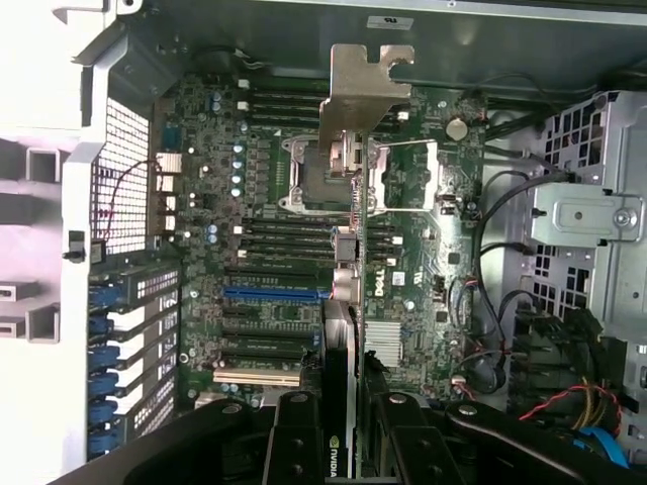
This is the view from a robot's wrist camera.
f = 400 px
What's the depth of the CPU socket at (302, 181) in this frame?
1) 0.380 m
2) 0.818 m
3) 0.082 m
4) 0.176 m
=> 1) 0.380 m
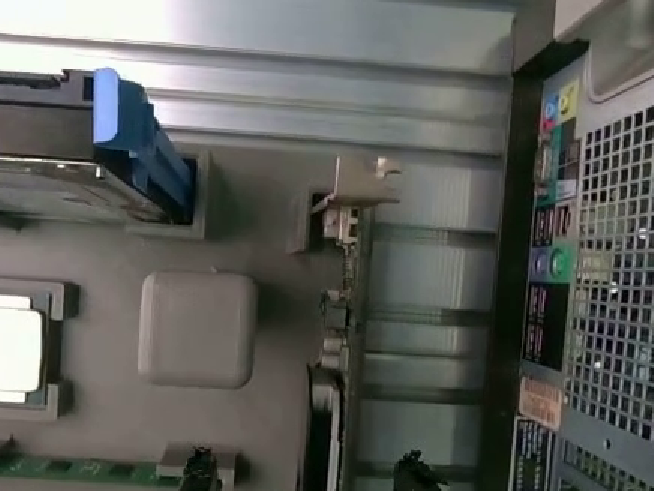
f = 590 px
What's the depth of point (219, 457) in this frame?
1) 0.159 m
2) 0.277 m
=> 2) 0.277 m
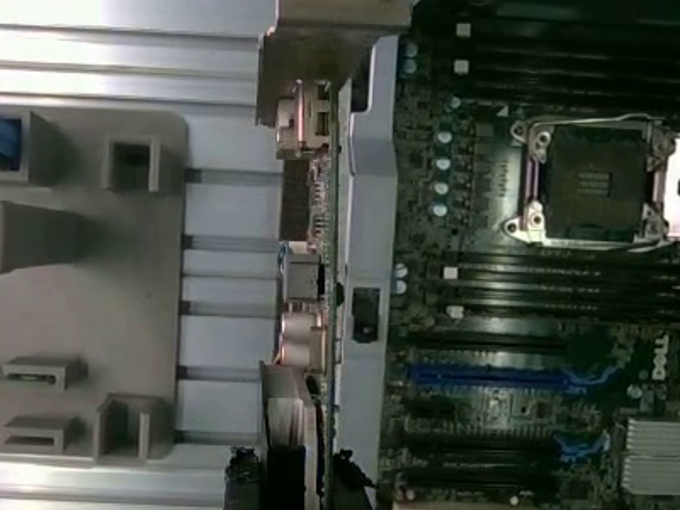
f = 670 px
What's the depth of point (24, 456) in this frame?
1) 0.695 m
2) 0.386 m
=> 2) 0.386 m
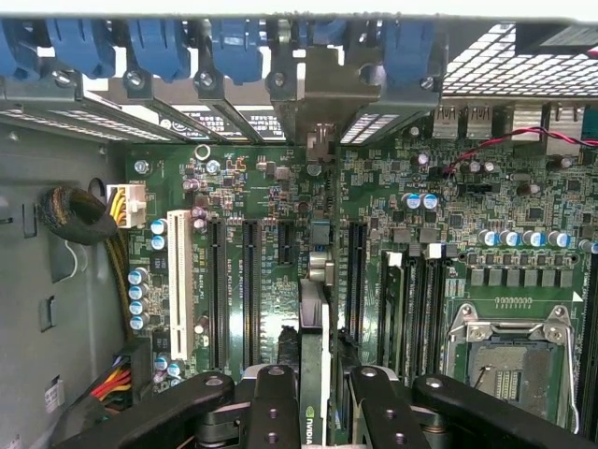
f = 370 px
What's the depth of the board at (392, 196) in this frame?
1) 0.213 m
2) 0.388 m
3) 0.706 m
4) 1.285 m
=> 1) 0.213 m
